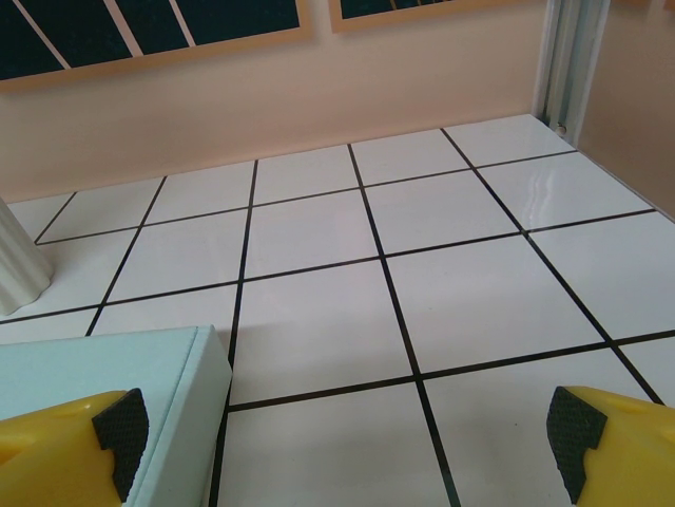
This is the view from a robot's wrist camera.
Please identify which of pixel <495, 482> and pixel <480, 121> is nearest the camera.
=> pixel <495, 482>
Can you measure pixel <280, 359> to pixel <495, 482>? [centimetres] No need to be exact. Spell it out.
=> twelve centimetres
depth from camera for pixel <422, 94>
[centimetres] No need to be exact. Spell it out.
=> forty-six centimetres
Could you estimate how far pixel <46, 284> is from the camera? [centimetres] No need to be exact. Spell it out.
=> thirty-one centimetres
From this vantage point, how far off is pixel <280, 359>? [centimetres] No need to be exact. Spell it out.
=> twenty-three centimetres
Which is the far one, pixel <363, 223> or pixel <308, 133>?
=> pixel <308, 133>
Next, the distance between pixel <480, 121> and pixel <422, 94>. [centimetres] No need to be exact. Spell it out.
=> seven centimetres
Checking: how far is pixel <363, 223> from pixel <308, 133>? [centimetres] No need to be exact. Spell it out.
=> nineteen centimetres
